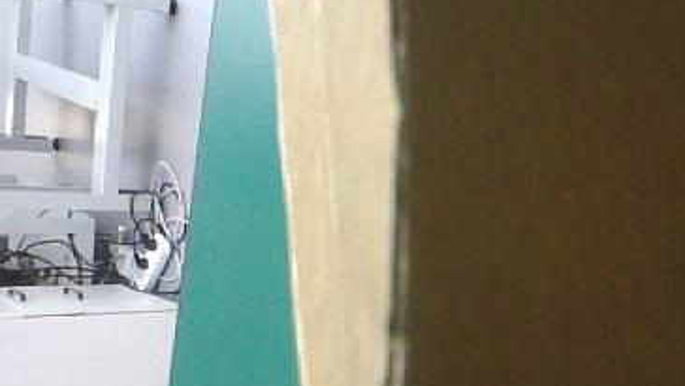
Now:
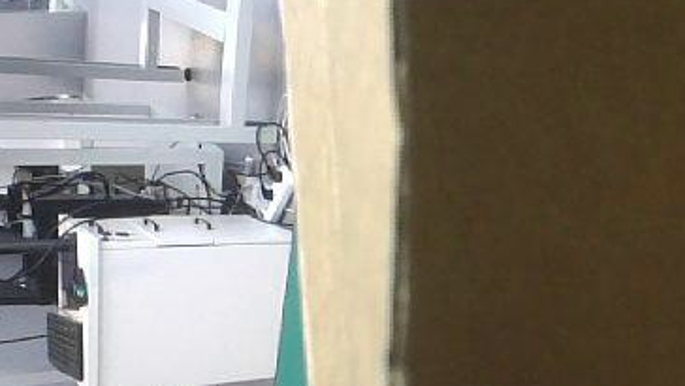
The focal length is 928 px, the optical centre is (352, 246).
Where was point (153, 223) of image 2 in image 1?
[19, 293]
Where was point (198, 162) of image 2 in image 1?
[68, 232]
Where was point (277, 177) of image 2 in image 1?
[151, 246]
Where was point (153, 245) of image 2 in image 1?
[20, 315]
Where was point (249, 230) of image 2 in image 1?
[122, 299]
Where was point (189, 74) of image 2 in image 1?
[57, 144]
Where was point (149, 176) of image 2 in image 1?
[14, 246]
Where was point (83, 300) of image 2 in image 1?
out of view
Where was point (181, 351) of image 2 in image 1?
out of view
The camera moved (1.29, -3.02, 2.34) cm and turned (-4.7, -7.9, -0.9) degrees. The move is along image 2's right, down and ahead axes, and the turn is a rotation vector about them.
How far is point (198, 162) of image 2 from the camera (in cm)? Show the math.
Match in image 1: (68, 232)
Lens distortion: small
Without the rotation = (68, 232) rotated by (4.7, 7.9, 0.9) degrees = (203, 154)
Parallax in y = 154 − 162 = -8 px, too small to triangulate
Depth ≈ 276.7 cm
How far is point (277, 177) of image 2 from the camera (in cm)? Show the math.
Match in image 1: (151, 246)
Lens distortion: small
Without the rotation = (151, 246) rotated by (4.7, 7.9, 0.9) degrees = (282, 168)
Parallax in y = 168 − 177 = -9 px, too small to triangulate
Depth ≈ 252.3 cm
